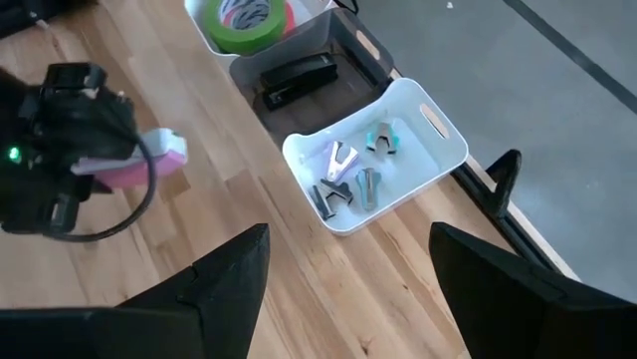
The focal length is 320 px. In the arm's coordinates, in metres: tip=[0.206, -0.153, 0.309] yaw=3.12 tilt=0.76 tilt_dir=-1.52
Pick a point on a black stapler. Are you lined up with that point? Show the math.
Black stapler: at (289, 81)
Where the gripper would land if lowered straight down: (348, 295)
Offset right in the picture ≈ -0.080 m
Offset up in the picture ≈ 0.288 m
Picture right, in the arm's axes = (cos(yaw), sin(yaw)) = (cos(3.12), sin(3.12)) = (-1.000, 0.022)
Picture up, in the arm's axes = (-sin(yaw), cos(yaw)) = (-0.022, -1.000)
Move = offset right · picture right + offset up · picture up = -0.080 · (-1.000, 0.022) + 0.288 · (-0.022, -1.000) = (0.074, -0.290) m
Target = tip + move = (0.206, -0.153) + (0.074, -0.290) = (0.280, -0.443) m
Length of the move = √(0.074² + (-0.290)²) = 0.299 m
Lined up (within 0.02 m)? 0.299 ≥ 0.02, so no
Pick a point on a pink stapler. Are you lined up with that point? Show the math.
Pink stapler: at (117, 174)
Where the gripper would land if lowered straight down: (348, 295)
Offset right in the picture ≈ -0.254 m
Offset up in the picture ≈ 0.117 m
Picture right, in the arm's axes = (cos(yaw), sin(yaw)) = (cos(3.12), sin(3.12)) = (-1.000, 0.022)
Picture up, in the arm's axes = (-sin(yaw), cos(yaw)) = (-0.022, -1.000)
Move = offset right · picture right + offset up · picture up = -0.254 · (-1.000, 0.022) + 0.117 · (-0.022, -1.000) = (0.251, -0.123) m
Target = tip + move = (0.206, -0.153) + (0.251, -0.123) = (0.457, -0.276) m
Length of the move = √(0.251² + (-0.123)²) = 0.280 m
Lined up (within 0.02 m)? 0.280 ≥ 0.02, so no
